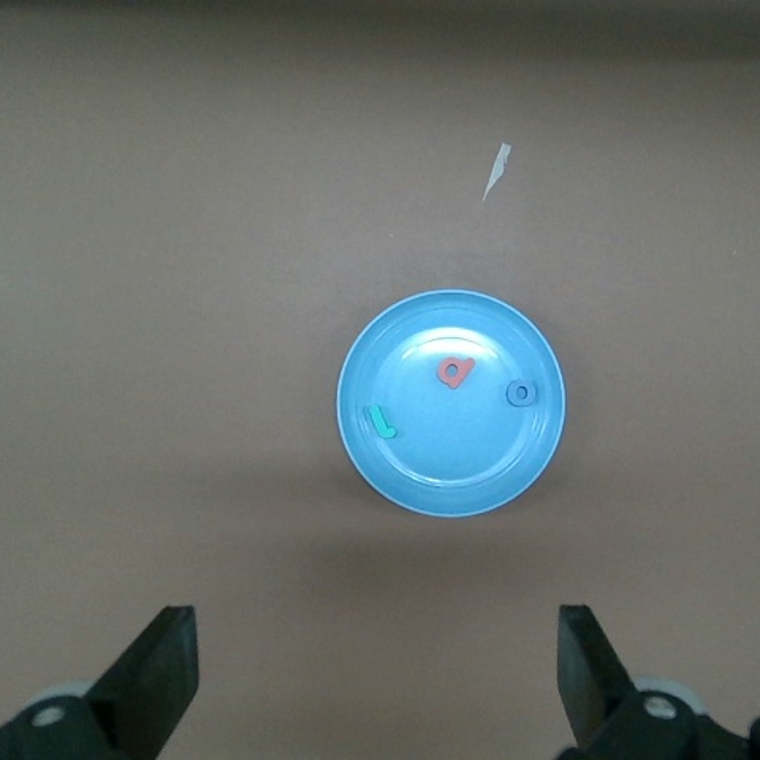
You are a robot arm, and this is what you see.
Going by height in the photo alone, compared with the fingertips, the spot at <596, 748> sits lower.
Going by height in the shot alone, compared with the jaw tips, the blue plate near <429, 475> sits higher.
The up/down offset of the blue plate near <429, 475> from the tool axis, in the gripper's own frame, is 2.0 in down.
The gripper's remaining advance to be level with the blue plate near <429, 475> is 15.2 in.
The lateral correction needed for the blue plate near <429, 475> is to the right.
